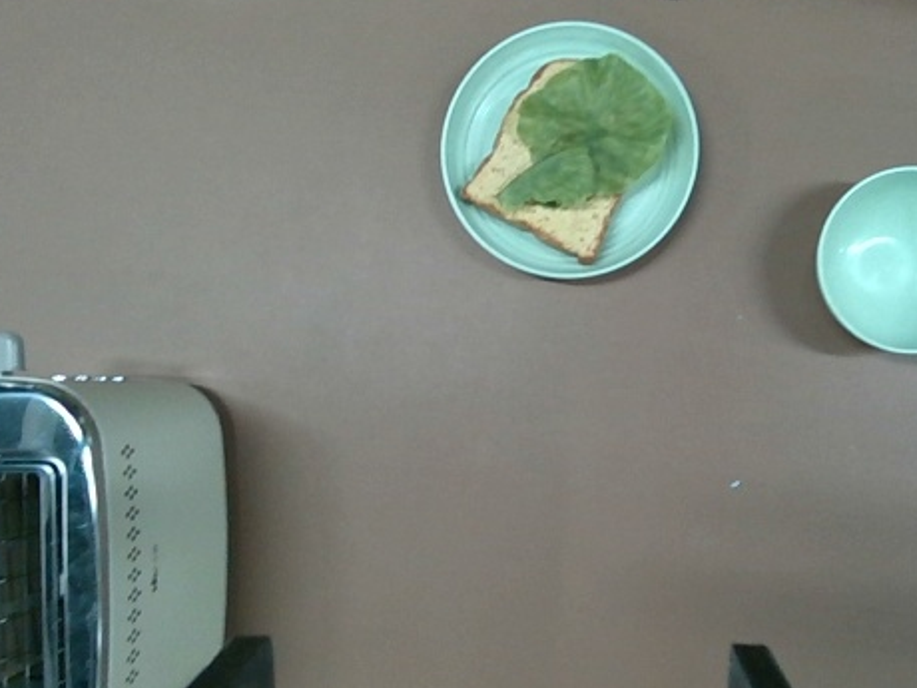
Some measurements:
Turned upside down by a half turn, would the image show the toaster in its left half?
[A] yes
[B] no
[B] no
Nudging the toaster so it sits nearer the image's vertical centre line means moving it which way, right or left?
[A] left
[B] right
[B] right
